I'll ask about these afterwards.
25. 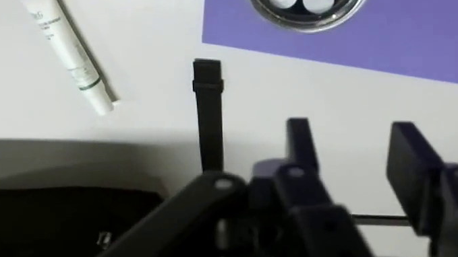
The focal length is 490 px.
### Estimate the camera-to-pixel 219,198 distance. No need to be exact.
12 cm.

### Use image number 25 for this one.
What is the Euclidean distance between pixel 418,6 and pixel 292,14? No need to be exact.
15 cm.

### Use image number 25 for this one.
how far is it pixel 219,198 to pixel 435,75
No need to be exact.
40 cm.

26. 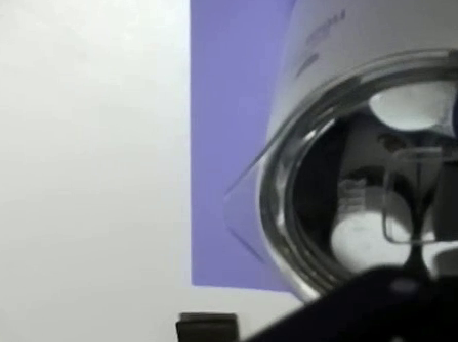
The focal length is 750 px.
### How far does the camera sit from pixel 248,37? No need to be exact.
26 cm.

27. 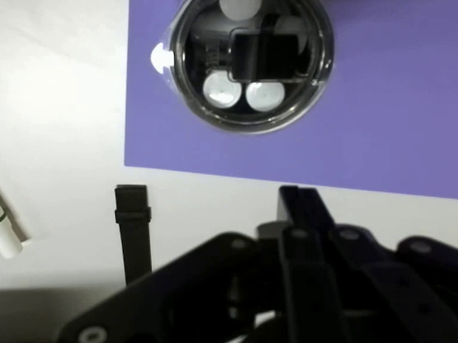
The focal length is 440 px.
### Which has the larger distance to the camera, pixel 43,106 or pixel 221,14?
Pixel 43,106.

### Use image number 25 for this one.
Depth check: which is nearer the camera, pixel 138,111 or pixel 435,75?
Pixel 435,75.

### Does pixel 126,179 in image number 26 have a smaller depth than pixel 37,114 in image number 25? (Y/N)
Y.

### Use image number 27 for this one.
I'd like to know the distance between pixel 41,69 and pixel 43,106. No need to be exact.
3 cm.

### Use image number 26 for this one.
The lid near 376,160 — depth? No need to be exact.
19 cm.

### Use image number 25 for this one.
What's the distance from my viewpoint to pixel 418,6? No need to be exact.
41 cm.

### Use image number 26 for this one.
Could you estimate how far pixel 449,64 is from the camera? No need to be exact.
15 cm.

